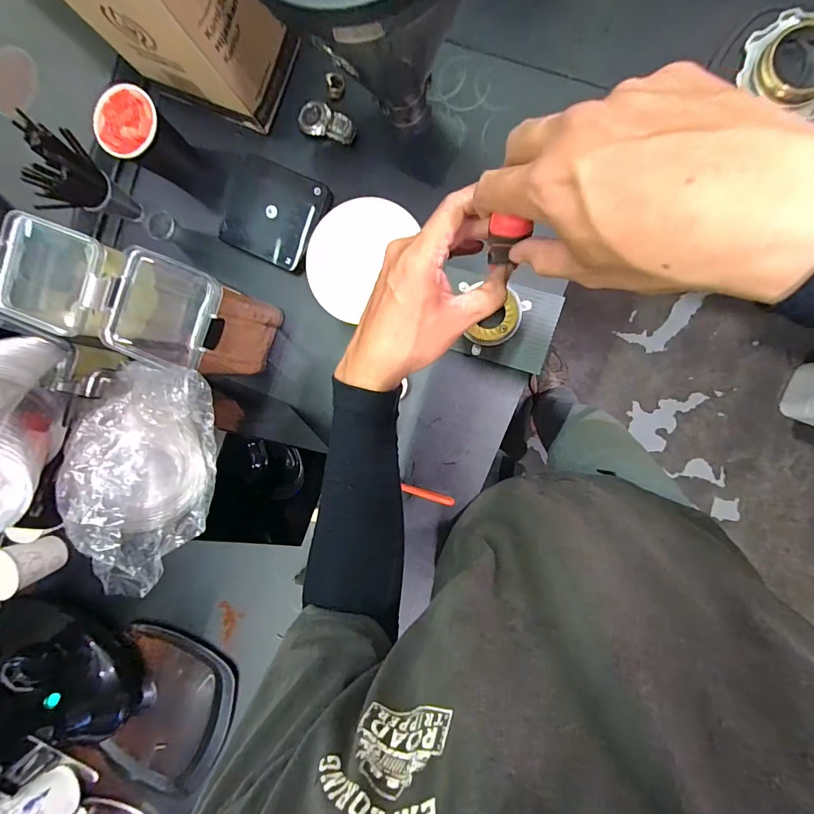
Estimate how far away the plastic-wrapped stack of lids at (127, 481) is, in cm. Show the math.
Edge pixels: (167, 367), (112, 595)
Actual span ≈ 18.4 cm
Span in the image = √((167 - 112)² + (595 - 367)²) = 235 px
Focal length ≈ 410 px
Distance = focal length · actual span / span in the image = 410 · 18.4 / 235 = 32.1 cm
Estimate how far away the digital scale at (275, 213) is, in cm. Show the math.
Edge pixels: (232, 164), (331, 208)
Actual span ≈ 14.4 cm
Span in the image = √((331 - 232)² + (208 - 164)²) = 108 px
Distance = focal length · actual span / span in the image = 410 · 14.4 / 108 = 54.7 cm
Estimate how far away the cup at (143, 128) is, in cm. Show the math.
Edge pixels: (102, 93), (182, 188)
Actual span ≈ 15.8 cm
Span in the image = √((182 - 102)² + (188 - 93)²) = 124 px
Distance = focal length · actual span / span in the image = 410 · 15.8 / 124 = 52.2 cm
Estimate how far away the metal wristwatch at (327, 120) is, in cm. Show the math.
Edge pixels: (298, 116), (356, 130)
Actual span ≈ 7.7 cm
Span in the image = √((356 - 298)² + (130 - 116)²) = 60 px
Distance = focal length · actual span / span in the image = 410 · 7.7 / 60 = 52.6 cm
